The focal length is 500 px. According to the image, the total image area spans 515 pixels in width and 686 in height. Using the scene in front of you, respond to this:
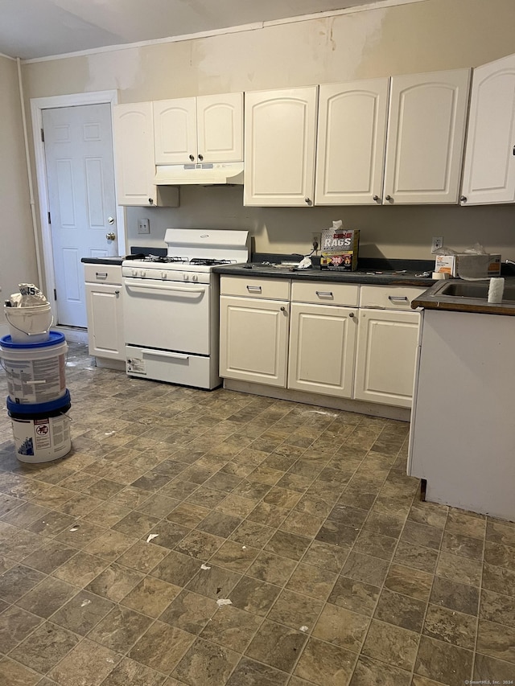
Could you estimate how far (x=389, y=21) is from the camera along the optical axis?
3.20m

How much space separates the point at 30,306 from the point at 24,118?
10.6 ft

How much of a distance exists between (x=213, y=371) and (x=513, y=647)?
253 cm

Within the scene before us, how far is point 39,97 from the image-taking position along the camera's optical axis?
15.3 ft

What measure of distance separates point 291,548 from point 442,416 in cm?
85

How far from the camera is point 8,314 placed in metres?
2.45

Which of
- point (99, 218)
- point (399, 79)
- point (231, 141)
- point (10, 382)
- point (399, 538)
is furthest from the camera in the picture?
point (99, 218)

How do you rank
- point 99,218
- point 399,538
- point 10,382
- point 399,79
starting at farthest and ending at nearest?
1. point 99,218
2. point 399,79
3. point 10,382
4. point 399,538

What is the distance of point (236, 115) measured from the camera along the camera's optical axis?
3.48m

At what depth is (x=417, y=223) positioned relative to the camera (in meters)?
3.36

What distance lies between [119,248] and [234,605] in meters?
3.65

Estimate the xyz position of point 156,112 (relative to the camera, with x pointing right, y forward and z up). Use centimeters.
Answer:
(-76, 376, 174)

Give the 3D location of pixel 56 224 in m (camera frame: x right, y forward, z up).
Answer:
(-1.97, 4.89, 1.16)

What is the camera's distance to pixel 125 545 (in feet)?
6.23

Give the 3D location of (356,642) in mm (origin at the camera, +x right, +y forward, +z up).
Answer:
(291, 1473, -884)

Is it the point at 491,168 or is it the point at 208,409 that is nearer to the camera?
the point at 491,168

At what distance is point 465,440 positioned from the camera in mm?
2115

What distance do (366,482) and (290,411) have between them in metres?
0.98

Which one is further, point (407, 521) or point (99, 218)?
point (99, 218)

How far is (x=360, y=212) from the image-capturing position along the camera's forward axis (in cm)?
352

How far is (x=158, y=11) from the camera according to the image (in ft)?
11.3

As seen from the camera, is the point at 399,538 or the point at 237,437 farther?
the point at 237,437

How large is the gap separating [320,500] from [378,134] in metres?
2.21
